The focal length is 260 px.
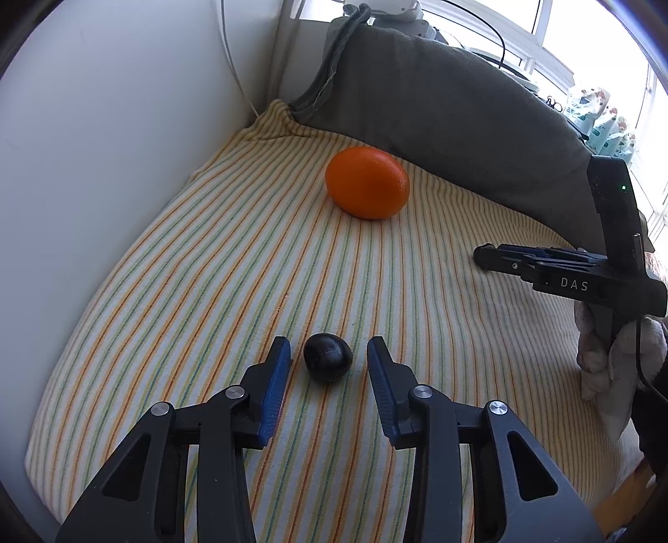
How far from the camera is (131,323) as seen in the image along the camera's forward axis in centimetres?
10.7

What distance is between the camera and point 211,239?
0.161 metres

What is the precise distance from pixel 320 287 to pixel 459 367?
10.0 centimetres

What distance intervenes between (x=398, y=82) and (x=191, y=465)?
15.63 inches

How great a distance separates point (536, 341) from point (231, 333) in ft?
0.779

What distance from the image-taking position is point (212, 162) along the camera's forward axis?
0.233 meters

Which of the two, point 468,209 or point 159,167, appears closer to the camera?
point 159,167

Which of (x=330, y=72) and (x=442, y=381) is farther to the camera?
(x=330, y=72)

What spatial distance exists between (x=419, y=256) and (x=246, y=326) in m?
0.148

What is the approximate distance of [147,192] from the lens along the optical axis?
0.154 m

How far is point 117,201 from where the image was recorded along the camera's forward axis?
0.123 m

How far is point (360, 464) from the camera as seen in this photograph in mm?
91

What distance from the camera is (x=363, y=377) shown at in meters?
0.123

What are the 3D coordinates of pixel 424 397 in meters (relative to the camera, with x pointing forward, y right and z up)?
(0.073, 0.031, -0.039)

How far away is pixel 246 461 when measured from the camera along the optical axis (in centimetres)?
8.3

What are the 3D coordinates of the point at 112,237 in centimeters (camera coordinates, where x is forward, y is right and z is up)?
(12.8, -14.8, 2.7)

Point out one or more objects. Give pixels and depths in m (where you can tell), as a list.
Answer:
- small dark fruit [327,358]: 0.111 m
- smooth white wall [104,145]
- grey cushion [439,105]: 0.250 m
- thin white cable [237,79]
- striped cloth [208,271]: 0.143 m

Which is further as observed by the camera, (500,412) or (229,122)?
(229,122)
